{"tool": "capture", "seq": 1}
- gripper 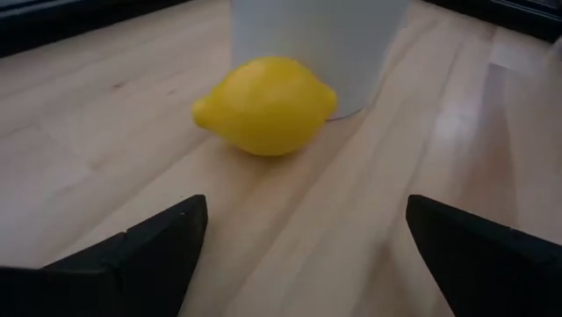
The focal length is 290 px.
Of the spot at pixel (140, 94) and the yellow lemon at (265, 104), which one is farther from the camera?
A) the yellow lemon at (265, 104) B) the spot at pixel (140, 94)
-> B) the spot at pixel (140, 94)
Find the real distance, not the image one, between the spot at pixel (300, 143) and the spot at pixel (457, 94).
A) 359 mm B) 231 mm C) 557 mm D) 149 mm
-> D) 149 mm
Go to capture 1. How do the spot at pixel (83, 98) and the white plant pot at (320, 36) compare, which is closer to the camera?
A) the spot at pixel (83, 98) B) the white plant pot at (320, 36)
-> B) the white plant pot at (320, 36)
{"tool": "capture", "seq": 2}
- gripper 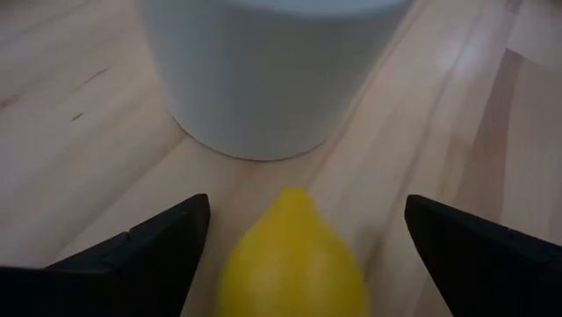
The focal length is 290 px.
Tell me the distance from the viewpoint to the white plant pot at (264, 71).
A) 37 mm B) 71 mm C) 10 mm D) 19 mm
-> B) 71 mm
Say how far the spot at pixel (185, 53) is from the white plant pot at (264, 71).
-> 22 mm
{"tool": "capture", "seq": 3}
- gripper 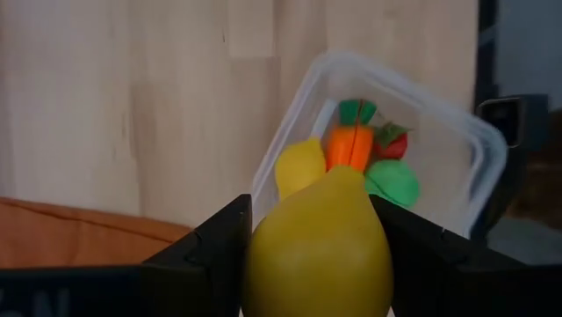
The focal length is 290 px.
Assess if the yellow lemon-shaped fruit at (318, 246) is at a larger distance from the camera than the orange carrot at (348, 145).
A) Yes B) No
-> B) No
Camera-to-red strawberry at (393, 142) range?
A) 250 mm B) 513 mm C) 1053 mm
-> A) 250 mm
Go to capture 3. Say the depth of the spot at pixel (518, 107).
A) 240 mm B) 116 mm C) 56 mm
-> A) 240 mm
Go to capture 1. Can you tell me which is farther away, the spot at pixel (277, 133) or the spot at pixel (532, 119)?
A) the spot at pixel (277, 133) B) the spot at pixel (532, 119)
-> B) the spot at pixel (532, 119)
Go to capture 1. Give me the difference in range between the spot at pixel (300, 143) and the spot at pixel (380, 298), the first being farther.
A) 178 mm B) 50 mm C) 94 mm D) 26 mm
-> D) 26 mm
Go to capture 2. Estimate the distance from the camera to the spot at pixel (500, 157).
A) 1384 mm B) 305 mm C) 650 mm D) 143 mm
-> D) 143 mm
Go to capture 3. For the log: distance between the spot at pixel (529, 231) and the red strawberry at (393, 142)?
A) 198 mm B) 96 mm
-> A) 198 mm
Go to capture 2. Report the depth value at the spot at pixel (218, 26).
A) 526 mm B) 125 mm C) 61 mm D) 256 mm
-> C) 61 mm
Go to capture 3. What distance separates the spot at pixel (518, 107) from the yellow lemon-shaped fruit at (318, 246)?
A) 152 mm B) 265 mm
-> B) 265 mm
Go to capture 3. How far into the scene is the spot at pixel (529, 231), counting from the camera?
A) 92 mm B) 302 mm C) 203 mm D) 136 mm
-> B) 302 mm
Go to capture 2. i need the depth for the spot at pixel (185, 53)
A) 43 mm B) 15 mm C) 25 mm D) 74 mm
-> D) 74 mm
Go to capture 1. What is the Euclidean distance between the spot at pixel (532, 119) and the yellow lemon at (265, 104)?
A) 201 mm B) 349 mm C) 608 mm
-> A) 201 mm
